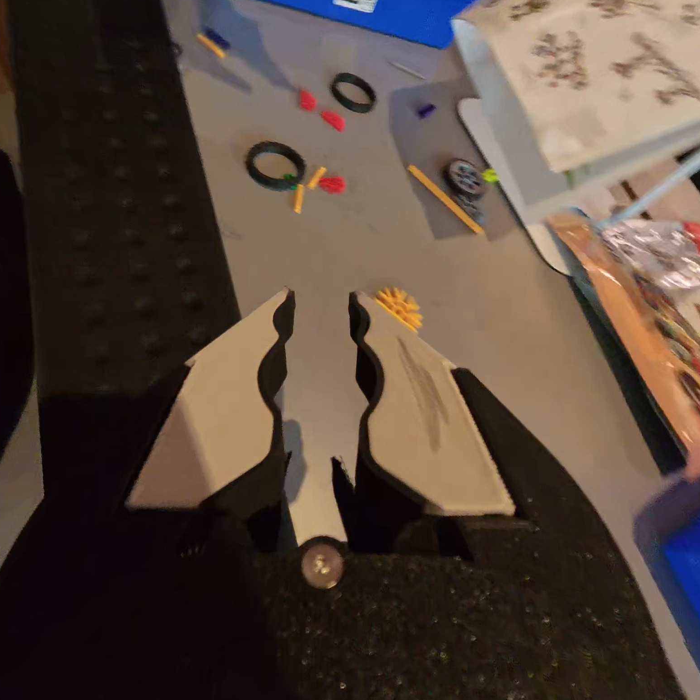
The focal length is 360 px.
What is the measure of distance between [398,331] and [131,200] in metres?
0.18

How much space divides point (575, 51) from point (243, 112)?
0.23 m

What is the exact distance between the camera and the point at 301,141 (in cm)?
29.3

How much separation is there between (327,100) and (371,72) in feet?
0.26

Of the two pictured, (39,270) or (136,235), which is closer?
(39,270)

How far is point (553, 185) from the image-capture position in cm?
28.6

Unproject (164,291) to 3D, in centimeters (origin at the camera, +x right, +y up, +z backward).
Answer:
(-10.1, 3.2, -18.9)

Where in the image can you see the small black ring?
(353, 92)

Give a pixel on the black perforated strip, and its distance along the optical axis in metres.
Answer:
(104, 135), 0.203 metres

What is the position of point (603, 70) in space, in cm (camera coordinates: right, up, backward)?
(15.2, 17.0, -22.2)

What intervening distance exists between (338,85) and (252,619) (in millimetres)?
405

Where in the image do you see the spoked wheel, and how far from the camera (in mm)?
[465, 178], 351 mm

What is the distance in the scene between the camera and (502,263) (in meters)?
0.34

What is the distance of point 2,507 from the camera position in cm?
17.2

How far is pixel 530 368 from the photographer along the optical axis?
0.30m

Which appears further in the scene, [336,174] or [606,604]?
[336,174]

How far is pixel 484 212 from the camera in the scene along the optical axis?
351 millimetres

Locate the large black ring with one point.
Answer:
(275, 166)

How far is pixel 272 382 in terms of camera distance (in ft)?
0.32

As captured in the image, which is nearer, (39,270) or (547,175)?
(39,270)

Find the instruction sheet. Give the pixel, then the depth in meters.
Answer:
(624, 31), 0.224 meters

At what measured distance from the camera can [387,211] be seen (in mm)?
303
